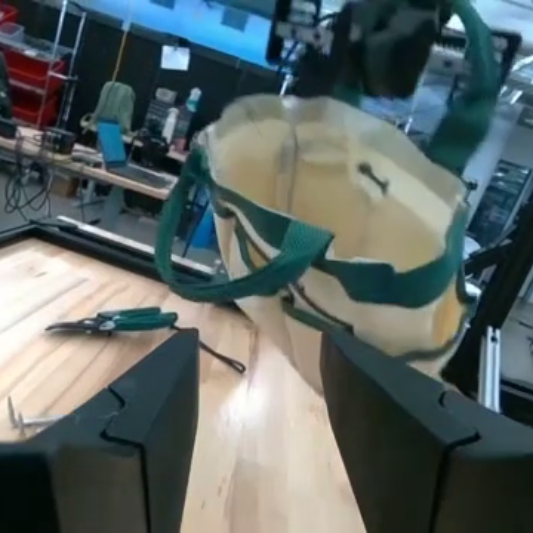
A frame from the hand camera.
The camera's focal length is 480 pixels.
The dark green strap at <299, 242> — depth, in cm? 18.9 cm
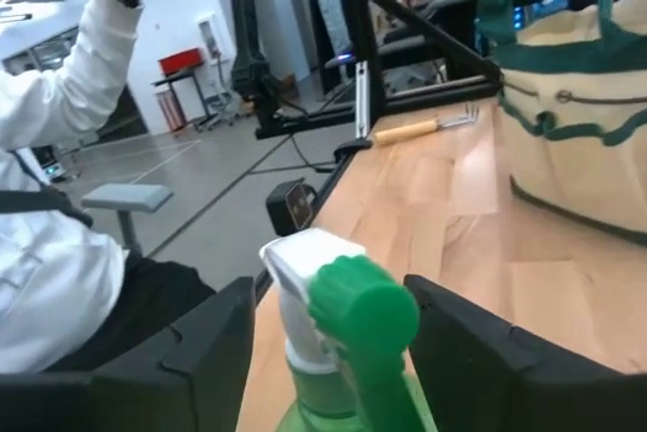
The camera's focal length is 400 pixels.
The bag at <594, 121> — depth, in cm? 24.5 cm
